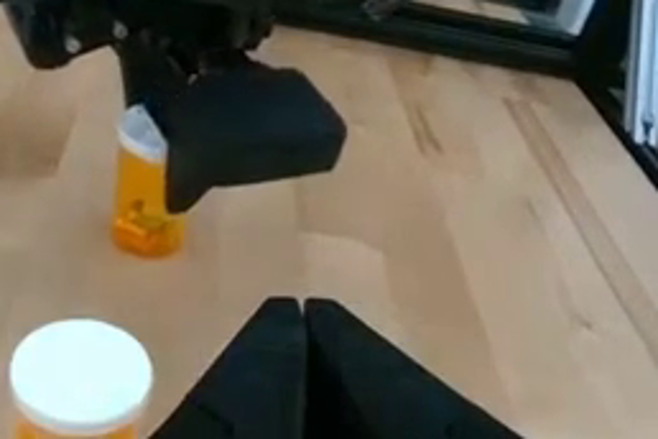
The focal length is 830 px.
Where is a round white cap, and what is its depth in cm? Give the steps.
Pixel: (80, 366)
Edge pixels: (11, 377), (151, 377)
Span in pixels = 151 − 11 = 140 px
Physical span ≈ 4.4 cm
Distance from the camera = focal length × physical span ÷ span in pixels = 830 × 4.4 ÷ 140 = 26.1 cm
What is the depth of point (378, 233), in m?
0.487
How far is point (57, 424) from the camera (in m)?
0.250
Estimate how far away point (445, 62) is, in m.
0.739
